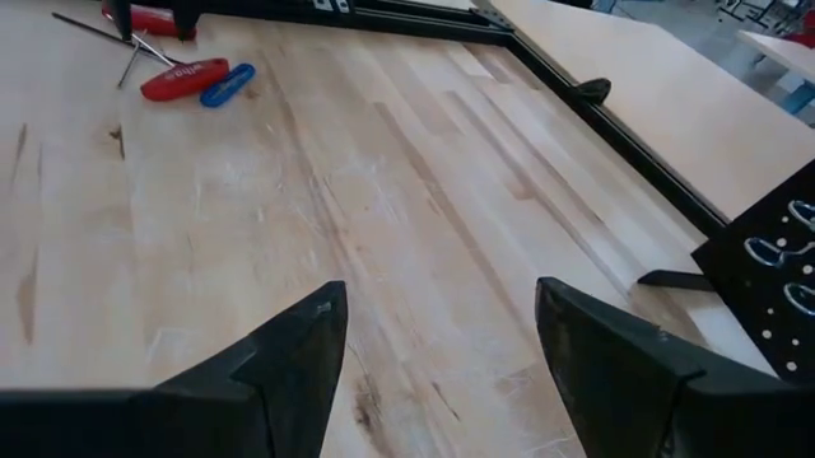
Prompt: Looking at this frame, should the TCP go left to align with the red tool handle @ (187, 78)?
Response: Yes.

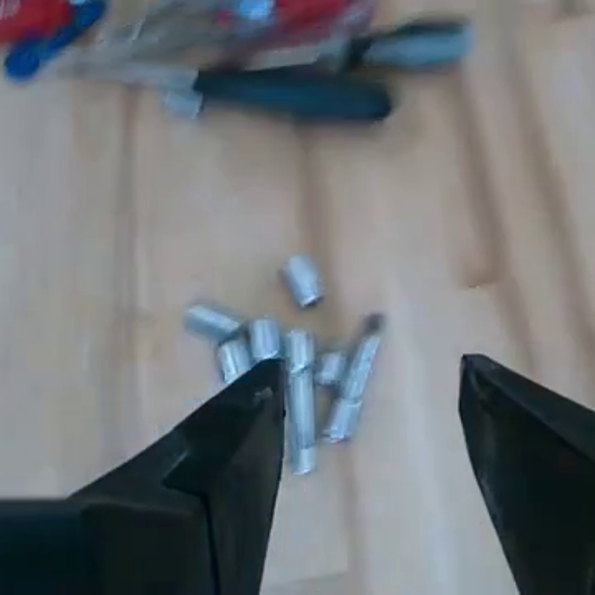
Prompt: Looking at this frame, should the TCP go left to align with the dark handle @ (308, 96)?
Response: Yes.

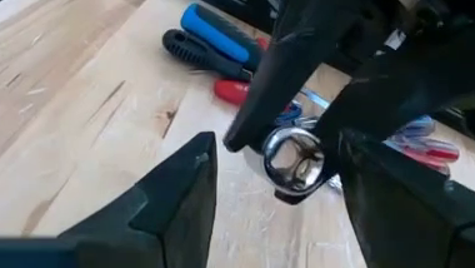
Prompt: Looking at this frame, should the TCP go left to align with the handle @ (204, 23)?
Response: Yes.

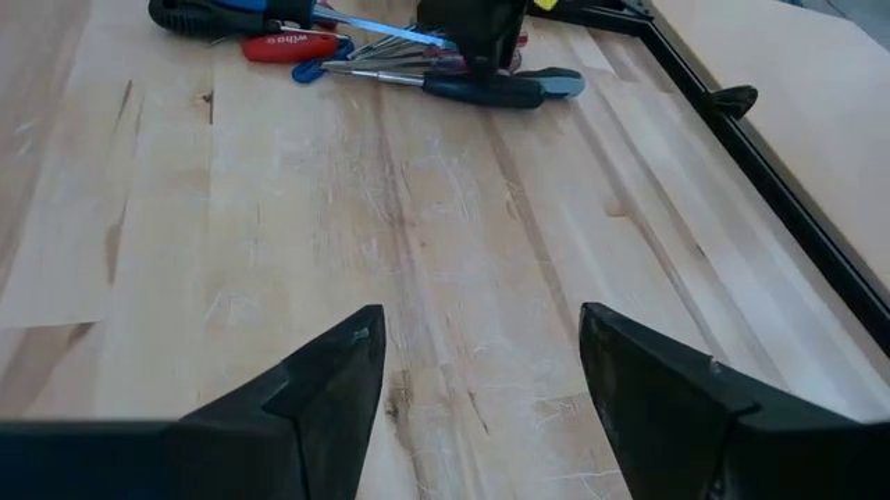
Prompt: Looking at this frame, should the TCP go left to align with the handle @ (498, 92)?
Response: No.

